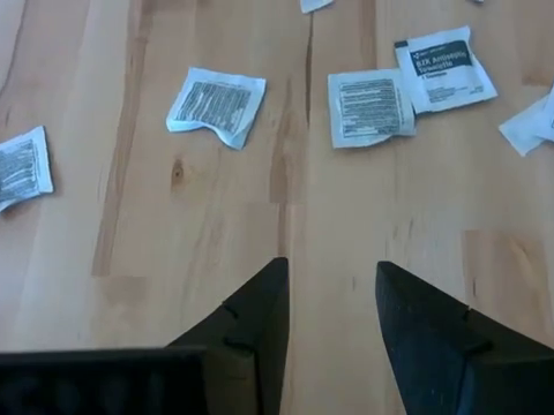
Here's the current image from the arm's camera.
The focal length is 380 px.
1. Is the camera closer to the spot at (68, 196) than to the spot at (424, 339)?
No
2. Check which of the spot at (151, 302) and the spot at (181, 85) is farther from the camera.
The spot at (181, 85)
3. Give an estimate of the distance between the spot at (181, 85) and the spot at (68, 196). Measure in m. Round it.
0.11 m
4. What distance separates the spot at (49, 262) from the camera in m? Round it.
0.24 m
